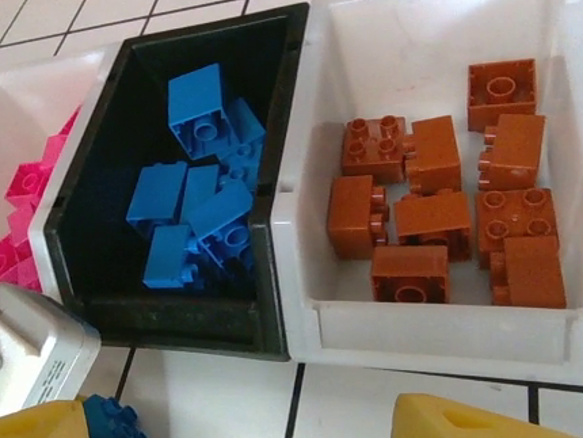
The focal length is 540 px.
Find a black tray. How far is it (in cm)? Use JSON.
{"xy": [83, 209], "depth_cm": 28.2}
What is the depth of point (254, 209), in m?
0.223
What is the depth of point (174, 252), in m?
0.266
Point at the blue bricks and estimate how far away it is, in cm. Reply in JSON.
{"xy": [197, 190], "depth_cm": 30.0}
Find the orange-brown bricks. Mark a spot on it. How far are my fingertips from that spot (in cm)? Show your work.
Where the fingertips would meet: at (236, 427), depth: about 9.3 cm
Orange-brown bricks: at (430, 209), depth: about 24.1 cm
Forward = object depth - fingertip depth = 24.1 - 9.3 = 14.8 cm
Right of the fingertips: about 9.1 cm
Down from the fingertips: about -4.3 cm
Straight-line distance = sqrt(forward^2 + right^2 + down^2) = sqrt(14.8^2 + 9.1^2 + (-4.3)^2) = 17.9 cm
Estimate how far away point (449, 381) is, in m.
0.235
